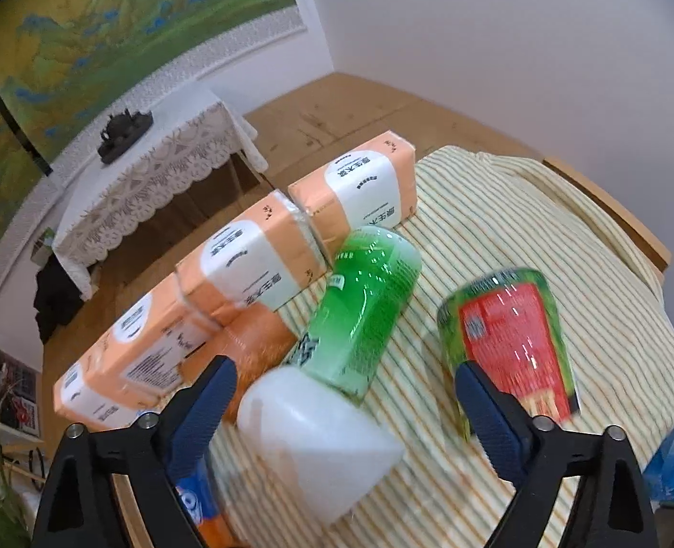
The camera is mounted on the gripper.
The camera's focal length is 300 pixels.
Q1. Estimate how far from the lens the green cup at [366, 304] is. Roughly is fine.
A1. 0.20 m from the camera.

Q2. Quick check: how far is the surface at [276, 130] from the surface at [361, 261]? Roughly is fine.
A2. About 1.11 m, straight-line.

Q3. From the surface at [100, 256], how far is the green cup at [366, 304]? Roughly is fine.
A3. The distance is about 0.93 m.

